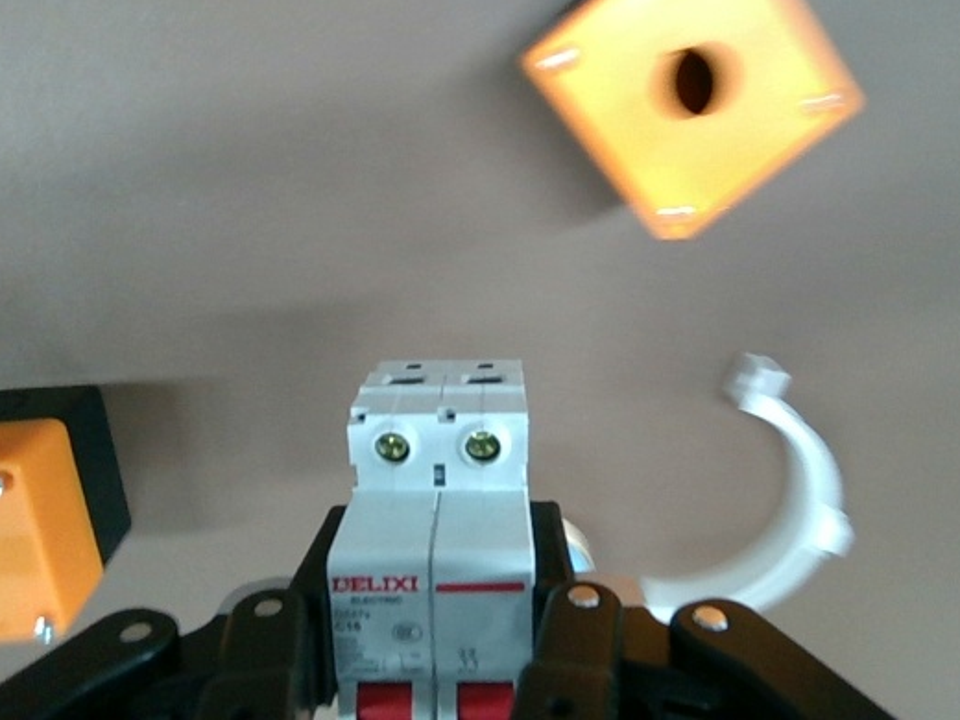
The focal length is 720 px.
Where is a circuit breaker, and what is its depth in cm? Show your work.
Location: (440, 519)
Edge pixels: (335, 540), (534, 540)
Size in the image = 534 - 335 = 199 px
Actual size: about 3.6 cm
Distance = focal length * actual size / size in the image = 720 * 3.6 / 199 = 13.0 cm
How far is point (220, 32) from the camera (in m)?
0.270
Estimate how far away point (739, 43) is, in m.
0.219
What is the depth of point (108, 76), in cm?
27.3
